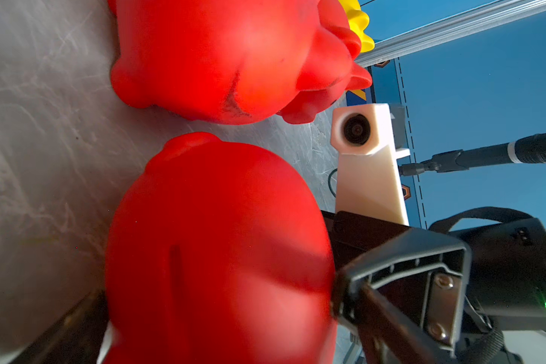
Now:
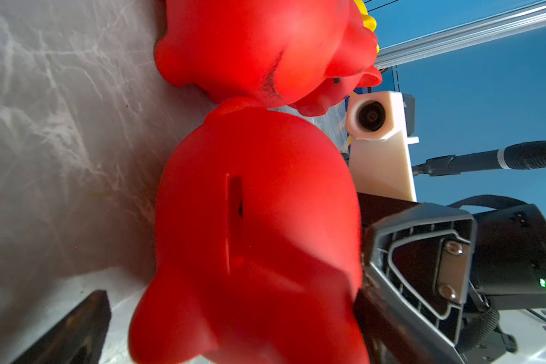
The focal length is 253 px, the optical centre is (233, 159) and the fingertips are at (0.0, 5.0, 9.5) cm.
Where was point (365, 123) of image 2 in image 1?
[350, 137]
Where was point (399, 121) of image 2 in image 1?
[386, 135]
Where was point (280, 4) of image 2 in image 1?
[229, 21]
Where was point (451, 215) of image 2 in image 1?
[439, 246]
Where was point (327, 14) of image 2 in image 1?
[286, 26]
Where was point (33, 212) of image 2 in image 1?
out of view
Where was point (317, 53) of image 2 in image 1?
[280, 68]
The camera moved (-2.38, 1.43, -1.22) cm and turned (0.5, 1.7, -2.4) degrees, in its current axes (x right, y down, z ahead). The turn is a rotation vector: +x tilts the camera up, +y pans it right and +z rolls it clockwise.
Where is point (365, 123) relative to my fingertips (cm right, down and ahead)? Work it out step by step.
Same point in image 1: (350, 137)
Lens distortion: small
Corrected for the turn = (350, 137) rotated by (-0.5, -1.7, 2.4) degrees = (342, 144)
Shift in x = 342 - 365 = -23 px
Pixels from centre = 342 - 233 = 109 px
Depth = (focal length * move right - pixels from centre * move ahead) / shift = (253 * (-2.38) - 109 * (-1.22)) / (-23) = (-602.14 - (-132.98)) / (-23) = -469.16 / (-23) = 20.4 cm
Right of the camera ~ 10.7 cm
Down from the camera ~ -2.7 cm
Offset = (right, down, depth) - fingertips = (10.7, -2.7, 20.4) - (0.0, 5.0, 9.5) = (10.7, -7.7, 10.9) cm
Between the fingers? no
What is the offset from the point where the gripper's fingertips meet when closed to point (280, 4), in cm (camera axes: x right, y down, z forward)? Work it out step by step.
Same point in image 1: (229, 21)
Lens distortion: small
Corrected for the turn = (229, 21) rotated by (-0.5, -1.7, 2.4) degrees = (227, 24)
Shift in x = 227 - 280 = -53 px
Pixels from centre = 227 - 233 = -6 px
Depth = (focal length * move right - pixels from centre * move ahead) / shift = (253 * (-2.38) - (-6) * (-1.22)) / (-53) = (-602.14 - 7.32) / (-53) = -609.46 / (-53) = 11.5 cm
Right of the camera ~ 2.2 cm
Down from the camera ~ -6.6 cm
Offset = (right, down, depth) - fingertips = (2.2, -6.6, 11.5) - (0.0, 5.0, 9.5) = (2.2, -11.6, 2.0) cm
Between the fingers? no
